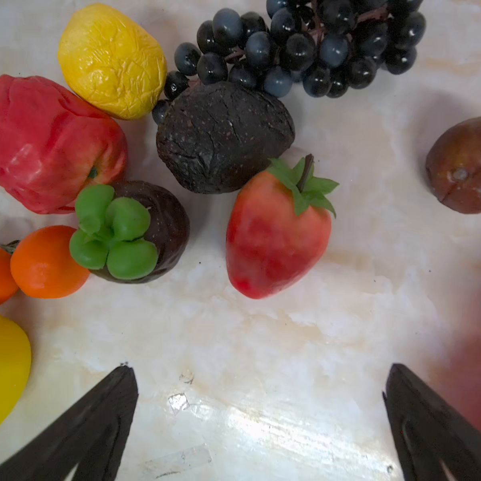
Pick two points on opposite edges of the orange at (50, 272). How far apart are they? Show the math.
Physical size ~ 4.0 cm
Edge pixels: (36, 231), (59, 298)
Size in pixels = sqrt((59 - 36)**2 + (298 - 231)**2) = 71 px
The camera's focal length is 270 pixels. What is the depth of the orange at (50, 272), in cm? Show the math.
Distance = focal length * physical size / size in pixels = 270 * 4.0 / 71 = 15.2 cm
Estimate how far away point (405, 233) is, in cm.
18.1
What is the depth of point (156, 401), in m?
0.184
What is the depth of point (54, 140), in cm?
13.6
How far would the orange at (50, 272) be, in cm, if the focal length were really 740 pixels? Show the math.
Distance = focal length * physical size / size in pixels = 740 * 4.0 / 71 = 41.7 cm
